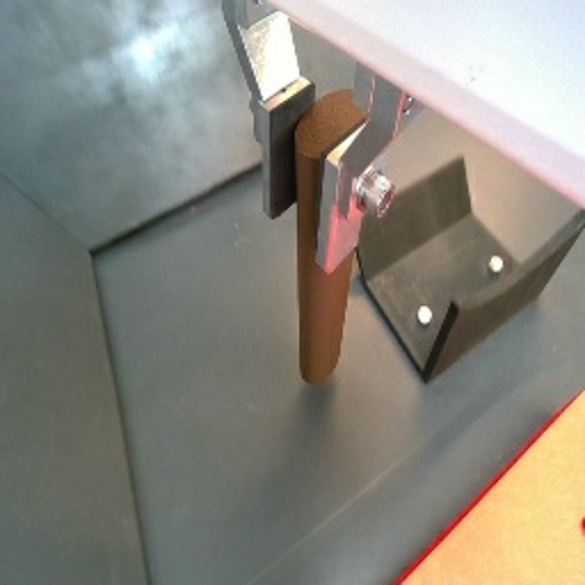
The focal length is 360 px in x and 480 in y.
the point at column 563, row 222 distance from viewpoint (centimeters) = 32.2
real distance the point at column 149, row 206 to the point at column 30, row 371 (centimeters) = 15.7
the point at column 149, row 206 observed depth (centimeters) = 34.4
